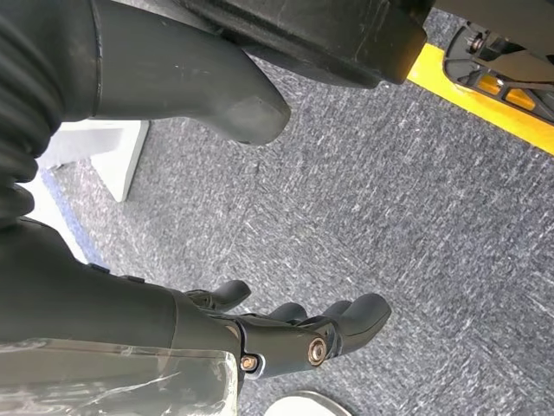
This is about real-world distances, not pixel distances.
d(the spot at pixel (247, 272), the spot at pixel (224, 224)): 16.0 cm
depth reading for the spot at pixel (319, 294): 90.4 cm
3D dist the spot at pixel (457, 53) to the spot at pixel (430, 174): 21.6 cm
